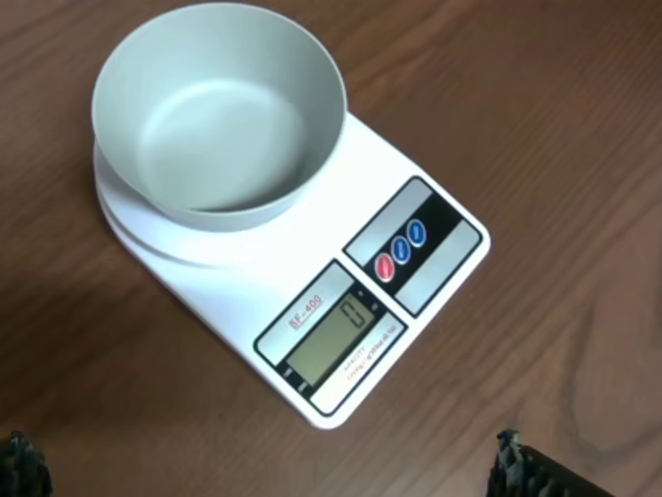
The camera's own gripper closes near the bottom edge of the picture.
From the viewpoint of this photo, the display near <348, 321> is 28 cm away.
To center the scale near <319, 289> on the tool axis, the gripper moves 3 cm to the right and 5 cm down.
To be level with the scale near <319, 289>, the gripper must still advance 18 cm.
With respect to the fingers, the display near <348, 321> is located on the right.
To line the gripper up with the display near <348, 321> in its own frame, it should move 4 cm to the right and 7 cm down.
